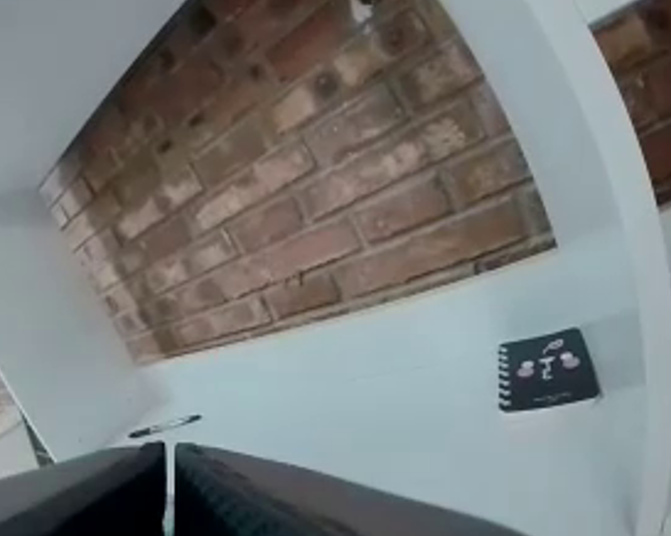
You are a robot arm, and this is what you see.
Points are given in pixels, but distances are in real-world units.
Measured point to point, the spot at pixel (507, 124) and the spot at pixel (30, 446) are 64 in apart.
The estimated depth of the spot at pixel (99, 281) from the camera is 27 in.
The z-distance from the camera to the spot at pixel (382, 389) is 17 in.
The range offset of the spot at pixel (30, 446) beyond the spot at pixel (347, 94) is 21 in.
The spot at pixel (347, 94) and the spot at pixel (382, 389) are 13 in apart.
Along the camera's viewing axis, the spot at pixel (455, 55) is 16 in out.
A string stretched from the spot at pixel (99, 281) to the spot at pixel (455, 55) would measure 30 in.
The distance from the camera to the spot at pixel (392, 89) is 17 in.
